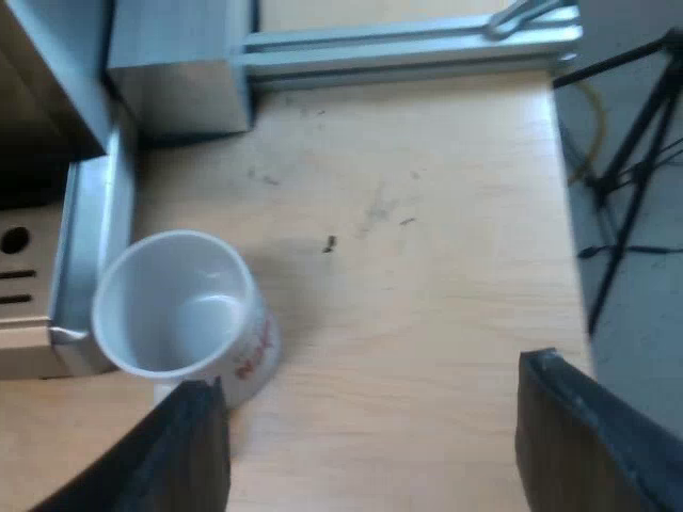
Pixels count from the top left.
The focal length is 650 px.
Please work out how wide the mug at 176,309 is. Roughly 3.1 inches.
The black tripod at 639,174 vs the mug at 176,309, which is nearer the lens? It looks like the mug is nearer.
